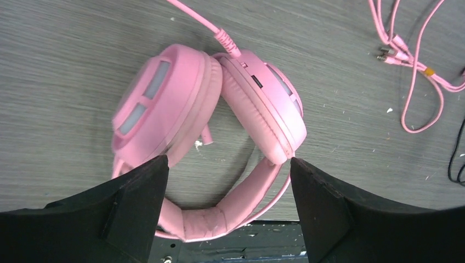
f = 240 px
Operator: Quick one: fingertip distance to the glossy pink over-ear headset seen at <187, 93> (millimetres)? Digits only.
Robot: 52
